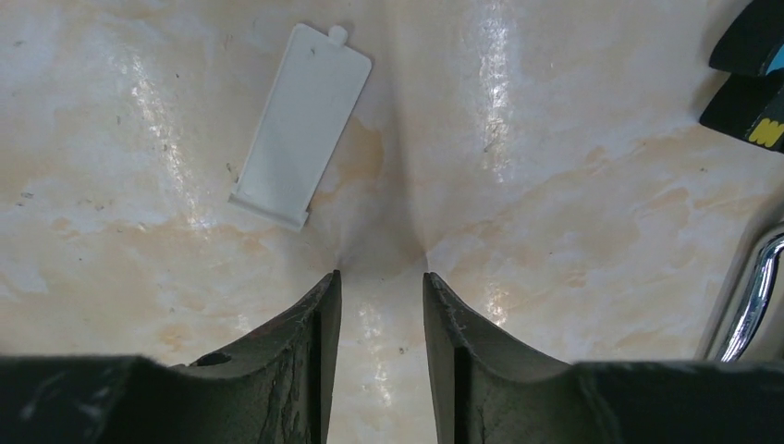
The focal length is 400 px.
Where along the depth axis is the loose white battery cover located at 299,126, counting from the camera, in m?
0.124

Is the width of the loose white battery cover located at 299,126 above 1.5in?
No

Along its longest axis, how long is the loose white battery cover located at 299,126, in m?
0.065

